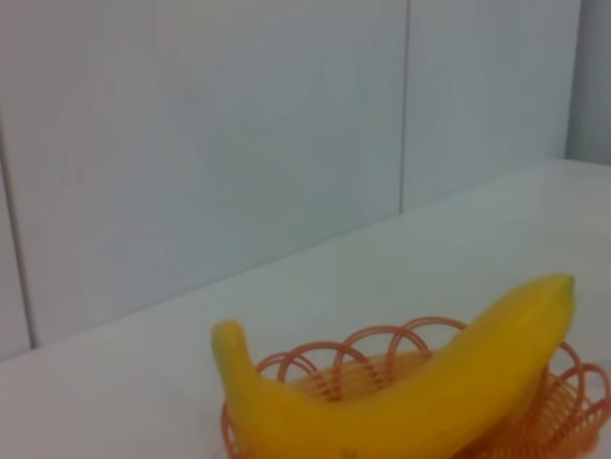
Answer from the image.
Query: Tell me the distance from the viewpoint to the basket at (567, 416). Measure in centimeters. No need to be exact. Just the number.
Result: 33
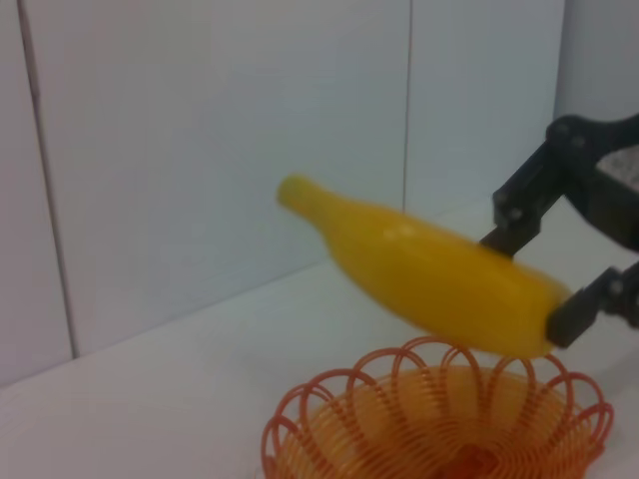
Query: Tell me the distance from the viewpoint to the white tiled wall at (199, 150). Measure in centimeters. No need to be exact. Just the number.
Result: 46
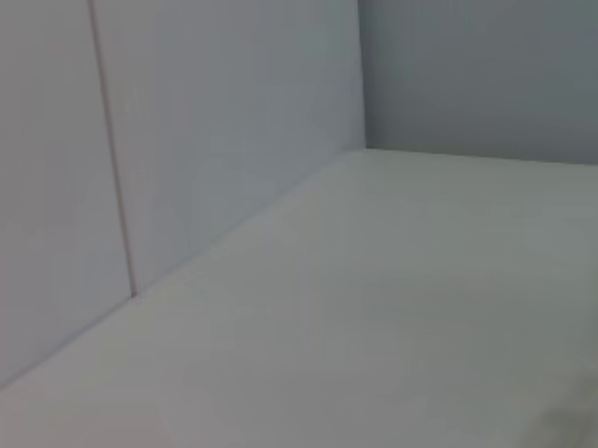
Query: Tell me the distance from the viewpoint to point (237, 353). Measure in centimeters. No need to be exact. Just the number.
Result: 58
